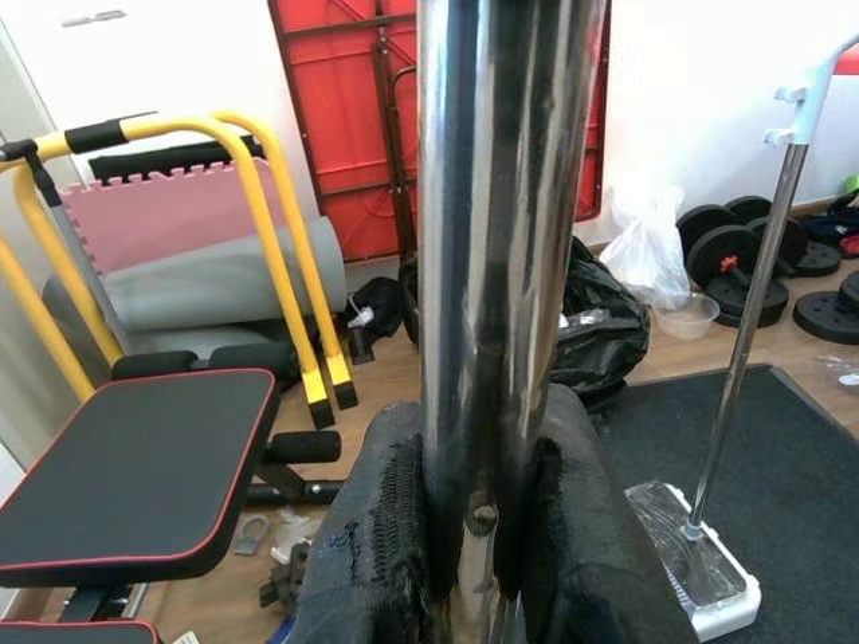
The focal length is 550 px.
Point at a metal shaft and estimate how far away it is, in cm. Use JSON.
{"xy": [795, 157], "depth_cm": 61.5}
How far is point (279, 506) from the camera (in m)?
1.106
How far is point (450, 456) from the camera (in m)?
0.069
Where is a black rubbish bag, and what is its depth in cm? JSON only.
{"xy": [604, 341], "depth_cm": 116.1}
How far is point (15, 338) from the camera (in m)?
1.232
